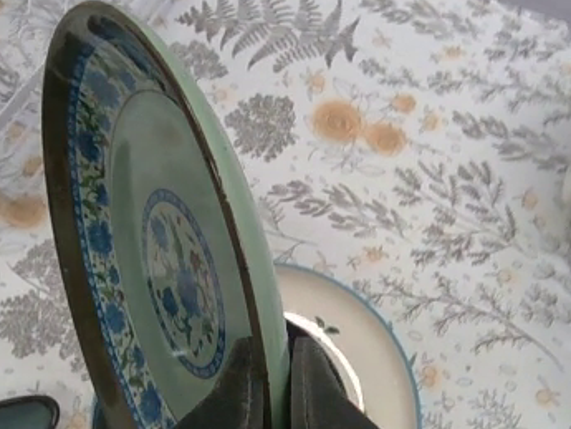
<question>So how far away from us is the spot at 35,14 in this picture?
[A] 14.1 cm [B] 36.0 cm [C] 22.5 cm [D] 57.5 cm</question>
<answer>D</answer>
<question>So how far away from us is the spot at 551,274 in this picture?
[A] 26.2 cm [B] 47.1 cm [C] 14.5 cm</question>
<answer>B</answer>
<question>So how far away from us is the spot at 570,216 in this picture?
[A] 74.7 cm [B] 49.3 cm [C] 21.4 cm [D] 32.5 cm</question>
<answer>B</answer>
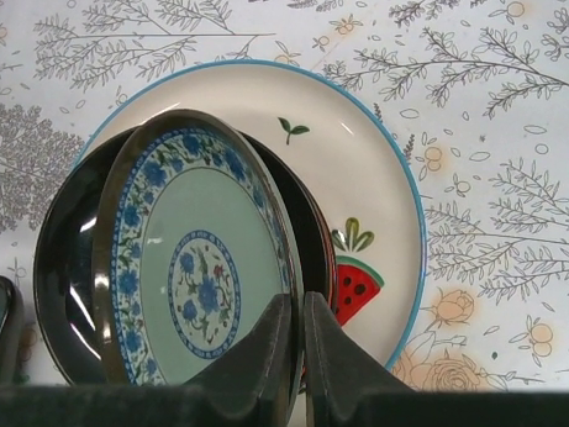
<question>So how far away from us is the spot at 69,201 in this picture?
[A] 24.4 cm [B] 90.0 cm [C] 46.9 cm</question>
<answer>A</answer>
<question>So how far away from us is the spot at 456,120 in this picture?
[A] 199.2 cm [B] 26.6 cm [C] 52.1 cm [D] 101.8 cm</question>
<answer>B</answer>
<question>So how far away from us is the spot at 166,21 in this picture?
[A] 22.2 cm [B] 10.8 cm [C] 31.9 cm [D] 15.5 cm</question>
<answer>C</answer>
